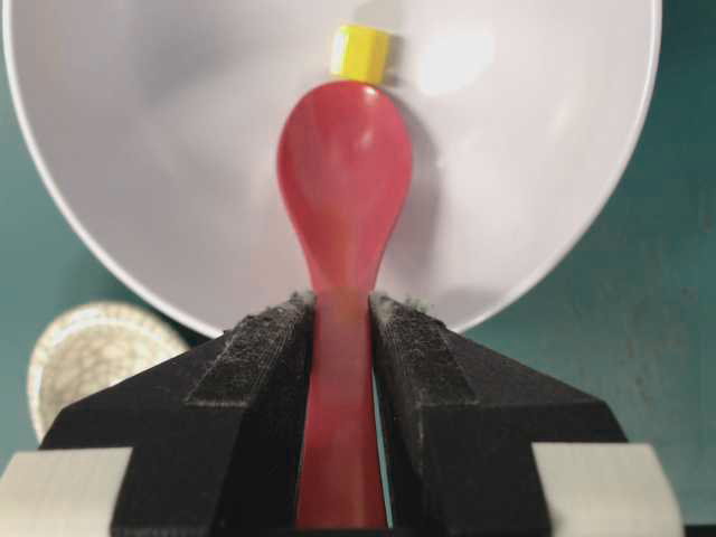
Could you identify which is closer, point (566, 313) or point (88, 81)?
point (88, 81)

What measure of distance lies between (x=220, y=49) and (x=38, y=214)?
9.5 cm

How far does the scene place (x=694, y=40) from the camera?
21.9cm

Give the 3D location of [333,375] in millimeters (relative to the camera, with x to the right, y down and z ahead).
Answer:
(-4, 21, 156)

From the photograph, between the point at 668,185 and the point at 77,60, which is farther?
the point at 668,185

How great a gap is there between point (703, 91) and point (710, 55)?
0.01m

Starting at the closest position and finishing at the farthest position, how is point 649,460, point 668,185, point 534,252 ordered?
point 649,460 < point 534,252 < point 668,185

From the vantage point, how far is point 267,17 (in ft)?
0.71

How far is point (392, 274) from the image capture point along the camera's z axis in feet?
0.69

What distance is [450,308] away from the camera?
19.3 cm

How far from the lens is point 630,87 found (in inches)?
6.56

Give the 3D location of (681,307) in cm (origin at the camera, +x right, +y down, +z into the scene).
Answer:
(10.9, 0.9, 24.0)

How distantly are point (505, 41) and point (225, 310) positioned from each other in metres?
0.11

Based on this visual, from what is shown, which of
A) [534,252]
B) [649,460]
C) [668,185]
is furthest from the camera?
[668,185]

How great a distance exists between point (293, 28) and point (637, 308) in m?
0.14

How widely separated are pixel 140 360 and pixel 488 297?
14.3cm

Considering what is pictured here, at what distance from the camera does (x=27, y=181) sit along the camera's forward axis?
0.26 meters

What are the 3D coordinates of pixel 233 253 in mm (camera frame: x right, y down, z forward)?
(-35, -7, 210)

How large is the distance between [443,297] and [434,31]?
3.11 inches

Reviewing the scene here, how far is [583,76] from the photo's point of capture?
183 millimetres

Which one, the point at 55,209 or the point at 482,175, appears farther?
the point at 55,209

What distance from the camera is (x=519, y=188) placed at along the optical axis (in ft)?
0.65

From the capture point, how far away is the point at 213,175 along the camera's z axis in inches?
8.59
